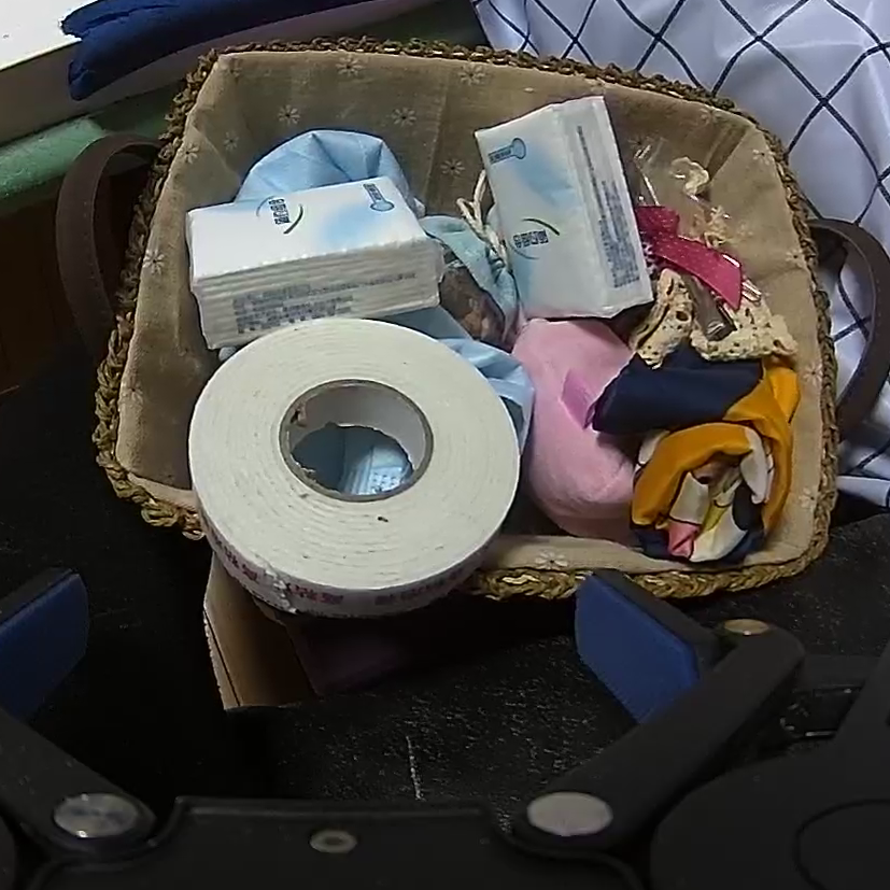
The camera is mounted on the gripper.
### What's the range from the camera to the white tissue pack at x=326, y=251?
~235 mm

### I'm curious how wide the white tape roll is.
~87 mm

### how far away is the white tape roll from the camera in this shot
~194 mm

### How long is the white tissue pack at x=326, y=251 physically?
~71 mm

